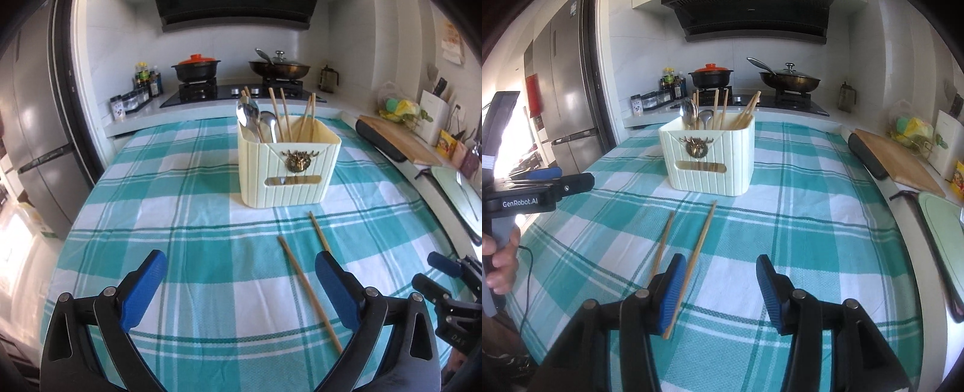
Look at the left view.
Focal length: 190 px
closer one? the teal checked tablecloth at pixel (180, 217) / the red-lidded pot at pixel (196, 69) The teal checked tablecloth, I think.
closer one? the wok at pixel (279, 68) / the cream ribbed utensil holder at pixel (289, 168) The cream ribbed utensil holder, I think.
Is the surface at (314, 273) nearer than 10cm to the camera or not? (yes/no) no
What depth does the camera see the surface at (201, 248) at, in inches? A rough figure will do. It's 10in away.
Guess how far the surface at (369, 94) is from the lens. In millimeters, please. It's 659mm away.
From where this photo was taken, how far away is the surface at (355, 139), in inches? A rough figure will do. 22in.
